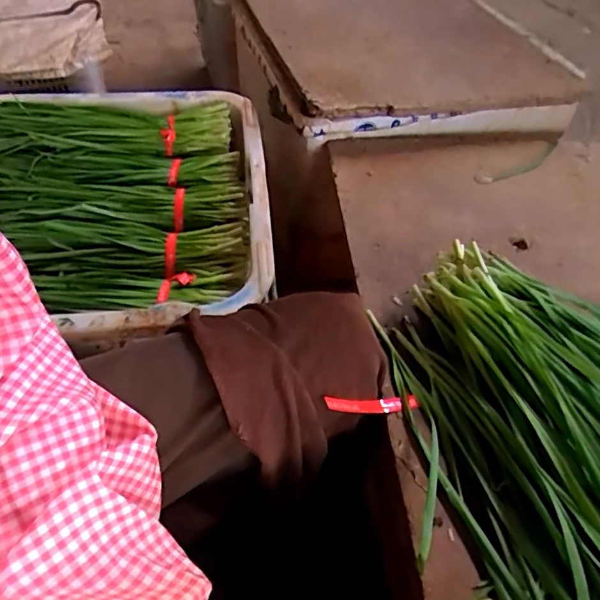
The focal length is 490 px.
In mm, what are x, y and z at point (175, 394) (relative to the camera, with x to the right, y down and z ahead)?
(-95, 72, 373)

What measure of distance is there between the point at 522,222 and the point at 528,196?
66 millimetres

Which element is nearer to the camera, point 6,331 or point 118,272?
point 6,331

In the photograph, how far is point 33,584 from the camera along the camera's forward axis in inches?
10.62

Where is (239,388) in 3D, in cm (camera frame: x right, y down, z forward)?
(-4.5, 6.6, 36.4)

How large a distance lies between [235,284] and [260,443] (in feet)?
0.79

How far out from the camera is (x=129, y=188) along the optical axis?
66.4cm

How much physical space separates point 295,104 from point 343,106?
9.0 cm

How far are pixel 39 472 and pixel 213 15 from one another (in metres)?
1.08

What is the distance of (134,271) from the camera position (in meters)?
0.58

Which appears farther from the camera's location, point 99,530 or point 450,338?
point 450,338

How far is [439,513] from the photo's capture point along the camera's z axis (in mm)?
373

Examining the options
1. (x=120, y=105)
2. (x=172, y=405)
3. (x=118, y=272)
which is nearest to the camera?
(x=172, y=405)

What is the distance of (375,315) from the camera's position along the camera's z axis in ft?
1.62

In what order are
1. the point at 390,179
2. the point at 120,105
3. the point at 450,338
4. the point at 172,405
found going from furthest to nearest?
the point at 120,105, the point at 390,179, the point at 450,338, the point at 172,405

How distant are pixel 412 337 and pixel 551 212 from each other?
0.919ft

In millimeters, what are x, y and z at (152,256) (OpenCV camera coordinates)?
(-177, -52, 591)

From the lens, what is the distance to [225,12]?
1.02 metres

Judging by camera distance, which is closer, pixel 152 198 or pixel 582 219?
pixel 582 219

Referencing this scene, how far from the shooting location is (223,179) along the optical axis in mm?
692

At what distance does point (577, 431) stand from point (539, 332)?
0.08 metres

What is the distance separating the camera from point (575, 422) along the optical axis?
0.37 meters

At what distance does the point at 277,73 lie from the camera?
2.435 ft
